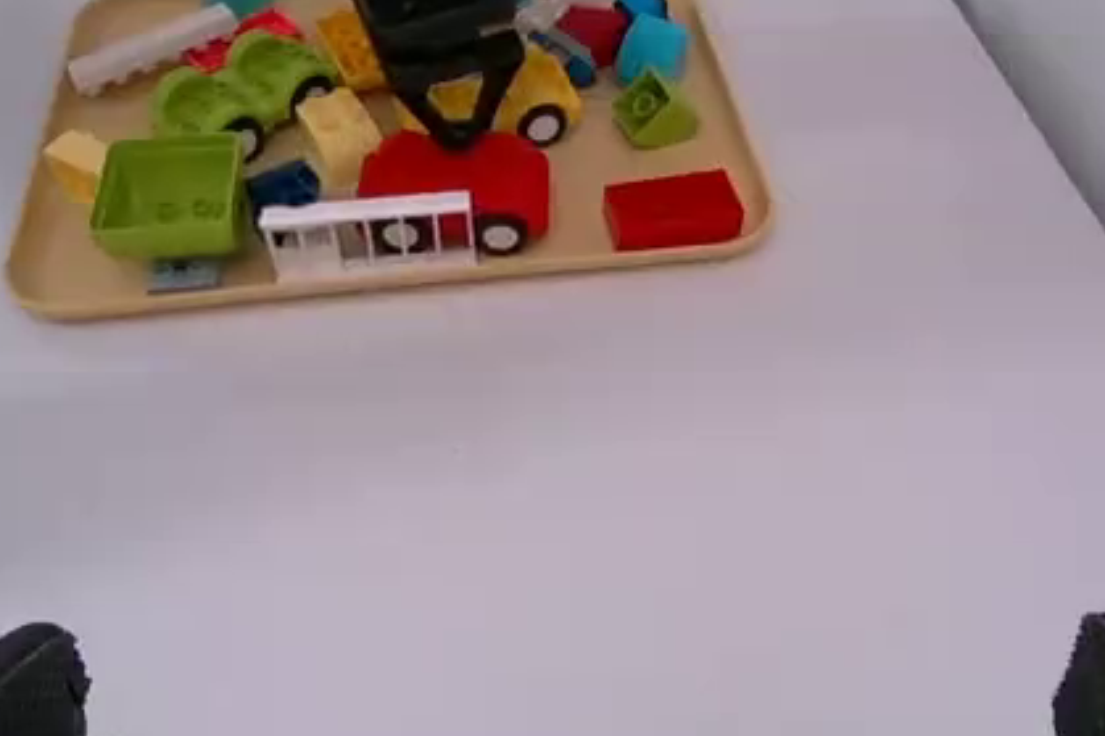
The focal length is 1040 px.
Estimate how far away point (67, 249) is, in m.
0.514
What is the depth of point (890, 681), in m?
0.387
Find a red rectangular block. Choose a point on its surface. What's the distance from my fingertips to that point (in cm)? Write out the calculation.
Where the fingertips would meet: pixel (580, 679), depth ≈ 9.5 cm
Red rectangular block: pixel (684, 209), depth ≈ 51.2 cm
Ahead = object depth − fingertip depth = 51.2 − 9.5 = 41.7 cm
Right of the fingertips ≈ 5.4 cm
Down from the fingertips ≈ -7.9 cm
Distance = √(ahead² + right² + down²) = √(41.7² + 5.4² + (-7.9)²) = 42.8 cm
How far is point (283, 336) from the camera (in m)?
0.485
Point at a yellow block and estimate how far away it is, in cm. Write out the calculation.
Position in the image: (344, 135)
Edge pixels: (314, 149), (375, 125)
Apparent span = √((375 − 314)² + (149 − 125)²) = 66 px
True span ≈ 3.4 cm
Distance = focal length × true span / apparent span = 1040 × 3.4 / 66 = 53.6 cm
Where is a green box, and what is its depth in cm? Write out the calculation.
Position in the image: (167, 201)
Edge pixels: (95, 201), (237, 195)
Apparent span = √((237 − 95)² + (201 − 195)²) = 142 px
True span ≈ 6.4 cm
Distance = focal length × true span / apparent span = 1040 × 6.4 / 142 = 46.9 cm
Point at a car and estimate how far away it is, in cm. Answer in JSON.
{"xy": [502, 170], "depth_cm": 51.7}
